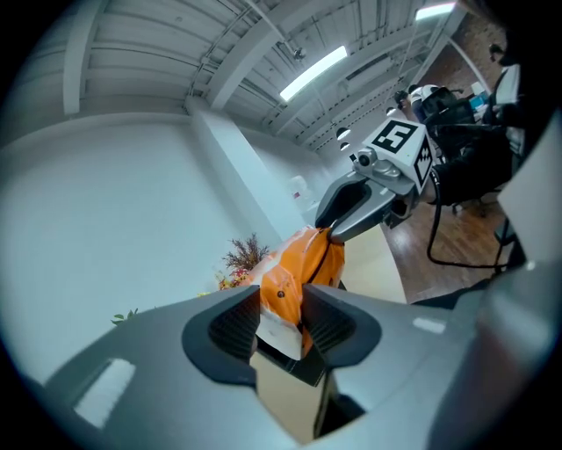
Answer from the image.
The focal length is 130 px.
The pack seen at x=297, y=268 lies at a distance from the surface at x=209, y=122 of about 179.5 centimetres.
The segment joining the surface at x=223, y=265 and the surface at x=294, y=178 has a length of 135.8 centimetres.
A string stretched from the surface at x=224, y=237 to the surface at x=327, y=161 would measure 554.8 centimetres.
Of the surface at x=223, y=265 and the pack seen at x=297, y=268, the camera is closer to the pack seen at x=297, y=268.
